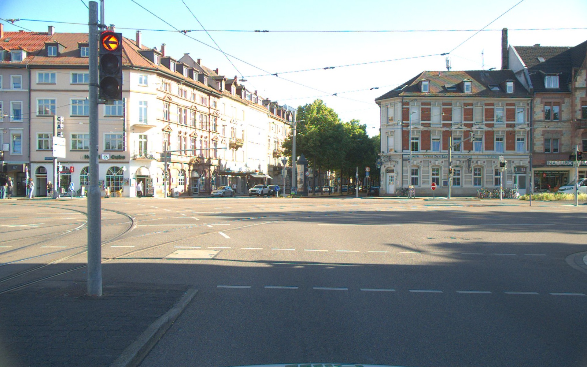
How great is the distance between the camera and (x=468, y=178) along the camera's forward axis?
190ft

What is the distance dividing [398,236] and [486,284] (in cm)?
603

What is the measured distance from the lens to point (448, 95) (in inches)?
2255

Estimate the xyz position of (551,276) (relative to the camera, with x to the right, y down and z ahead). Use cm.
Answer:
(429, 155, 835)

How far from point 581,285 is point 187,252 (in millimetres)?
7010

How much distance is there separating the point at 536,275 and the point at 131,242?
8.45 metres

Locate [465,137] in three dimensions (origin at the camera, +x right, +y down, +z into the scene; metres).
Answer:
(19.62, -4.80, 58.09)

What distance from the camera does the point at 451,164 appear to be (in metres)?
57.9

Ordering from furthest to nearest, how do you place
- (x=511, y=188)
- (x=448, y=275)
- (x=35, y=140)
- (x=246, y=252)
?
(x=35, y=140)
(x=511, y=188)
(x=246, y=252)
(x=448, y=275)

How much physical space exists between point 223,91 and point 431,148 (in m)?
35.6

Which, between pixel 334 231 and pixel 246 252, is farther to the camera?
pixel 334 231

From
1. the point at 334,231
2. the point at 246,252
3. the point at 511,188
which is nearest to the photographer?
the point at 246,252

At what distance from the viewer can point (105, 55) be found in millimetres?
6097

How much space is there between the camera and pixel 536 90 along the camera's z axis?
58.2 metres

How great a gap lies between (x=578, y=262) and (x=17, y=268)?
406 inches

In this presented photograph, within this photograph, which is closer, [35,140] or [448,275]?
[448,275]

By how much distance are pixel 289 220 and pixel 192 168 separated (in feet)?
169

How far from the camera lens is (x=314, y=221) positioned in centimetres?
1780

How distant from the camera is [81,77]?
189 feet

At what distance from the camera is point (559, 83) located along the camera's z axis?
58.7 meters

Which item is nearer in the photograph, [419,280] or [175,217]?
[419,280]

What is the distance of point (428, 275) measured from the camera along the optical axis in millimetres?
8189

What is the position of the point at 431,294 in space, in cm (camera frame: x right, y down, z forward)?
(183, 149, 677)
